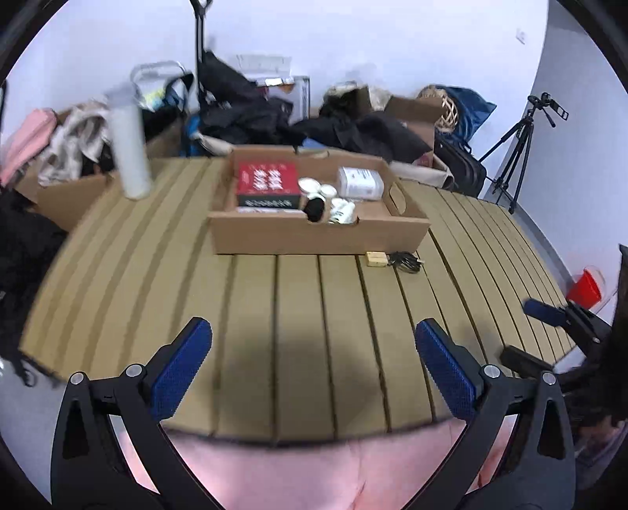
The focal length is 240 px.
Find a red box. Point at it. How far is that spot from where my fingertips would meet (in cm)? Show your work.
Where the fingertips would meet: pixel (311, 312), depth ≈ 13.1 cm
Red box: pixel (265, 184), depth ≈ 38.8 cm
Forward = object depth − fingertip depth = 38.8 − 13.1 = 25.7 cm
Right of the fingertips ≈ -7.8 cm
Down from the fingertips ≈ -14.3 cm
Distance = √(forward² + right² + down²) = √(25.7² + (-7.8)² + (-14.3)²) = 30.4 cm
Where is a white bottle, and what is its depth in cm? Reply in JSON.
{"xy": [125, 126], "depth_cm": 27.1}
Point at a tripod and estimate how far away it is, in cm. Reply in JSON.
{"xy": [500, 183], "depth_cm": 94.6}
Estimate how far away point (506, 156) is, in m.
1.008
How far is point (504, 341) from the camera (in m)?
0.278
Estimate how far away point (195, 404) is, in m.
0.181
